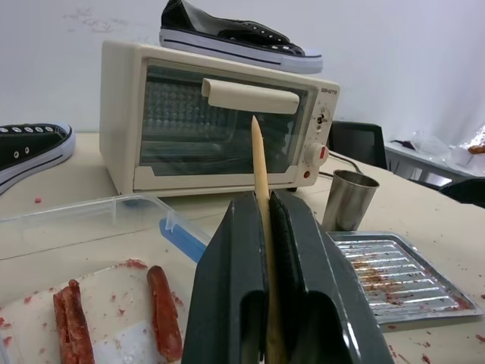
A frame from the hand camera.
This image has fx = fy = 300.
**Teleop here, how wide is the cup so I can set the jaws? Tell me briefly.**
The estimated width of the cup is 5.3 centimeters.

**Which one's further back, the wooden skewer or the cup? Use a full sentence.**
When the wooden skewer and the cup are compared by camera distance, the farther is the cup.

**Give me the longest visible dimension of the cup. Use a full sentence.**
The real-world length of the cup comes to approximately 8.8 centimeters.

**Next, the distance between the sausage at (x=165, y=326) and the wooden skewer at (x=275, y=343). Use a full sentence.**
From the sausage at (x=165, y=326) to the wooden skewer at (x=275, y=343) it is 17.8 centimeters.

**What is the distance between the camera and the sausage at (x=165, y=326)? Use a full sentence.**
The distance between the lens and the sausage at (x=165, y=326) is 21.7 centimeters.

